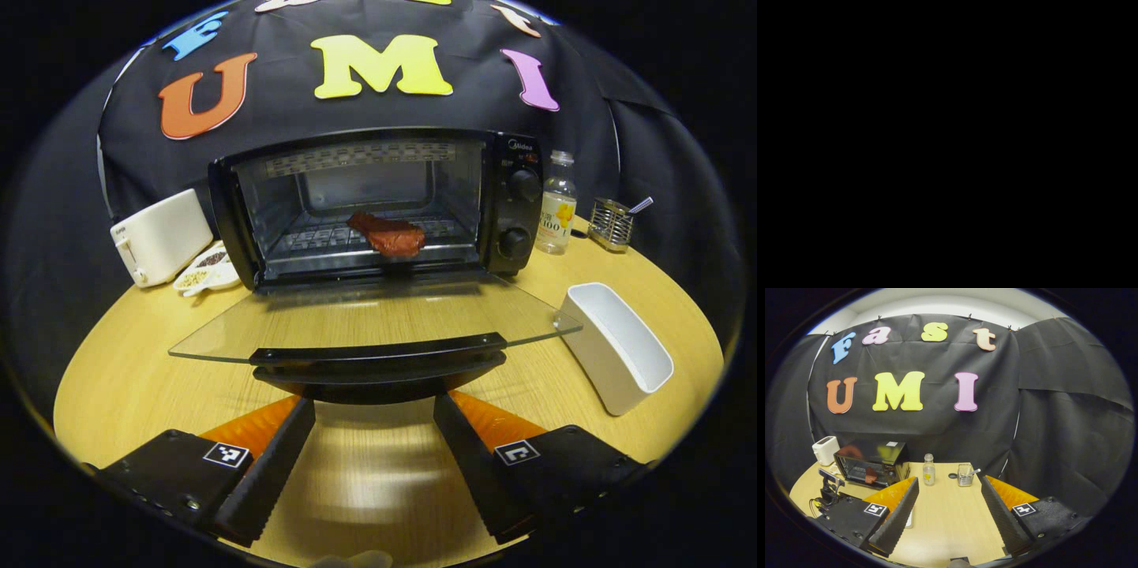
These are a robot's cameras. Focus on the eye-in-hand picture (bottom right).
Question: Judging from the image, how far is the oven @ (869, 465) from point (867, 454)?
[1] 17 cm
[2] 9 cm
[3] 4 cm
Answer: 1

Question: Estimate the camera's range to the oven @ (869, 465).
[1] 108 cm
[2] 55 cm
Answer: 2

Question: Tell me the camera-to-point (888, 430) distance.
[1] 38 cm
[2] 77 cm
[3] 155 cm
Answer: 2

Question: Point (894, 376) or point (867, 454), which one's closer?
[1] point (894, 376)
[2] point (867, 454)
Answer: 2

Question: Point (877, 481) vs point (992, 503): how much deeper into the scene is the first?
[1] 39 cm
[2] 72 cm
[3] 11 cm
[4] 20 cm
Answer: 1

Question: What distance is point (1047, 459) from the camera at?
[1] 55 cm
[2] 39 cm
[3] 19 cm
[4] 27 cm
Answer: 1

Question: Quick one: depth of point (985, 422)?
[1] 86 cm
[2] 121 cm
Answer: 1

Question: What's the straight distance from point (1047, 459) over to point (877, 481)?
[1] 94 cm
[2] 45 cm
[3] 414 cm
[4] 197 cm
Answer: 1

